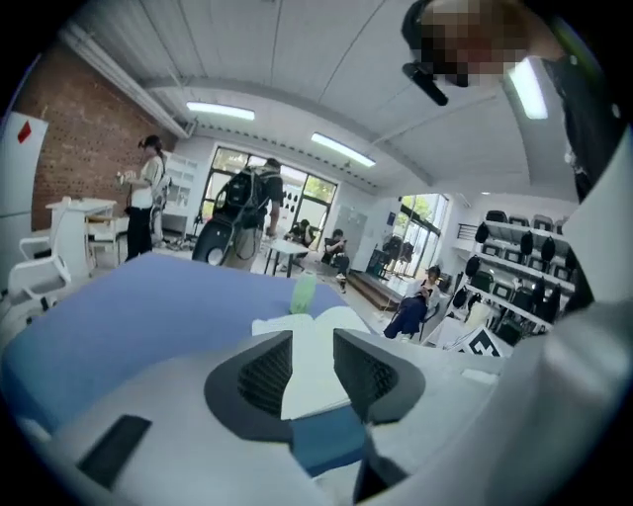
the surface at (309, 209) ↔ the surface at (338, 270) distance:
7 ft.
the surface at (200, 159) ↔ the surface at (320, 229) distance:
13 ft.
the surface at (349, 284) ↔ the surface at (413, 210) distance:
14 ft.
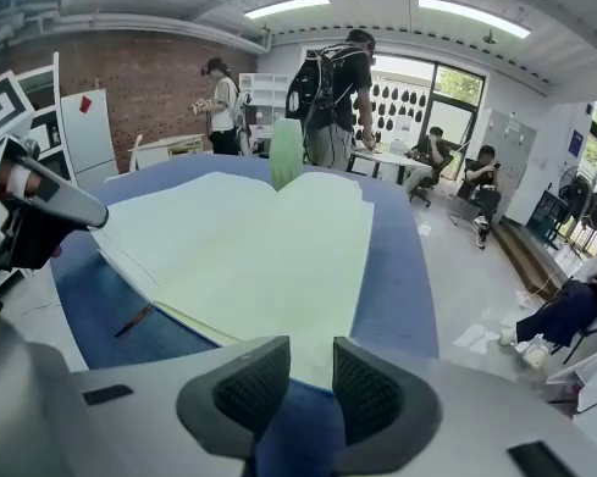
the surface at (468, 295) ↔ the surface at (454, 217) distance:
6 ft.
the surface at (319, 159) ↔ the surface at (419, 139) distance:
11 ft.
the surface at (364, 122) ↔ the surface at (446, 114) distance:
11 ft.
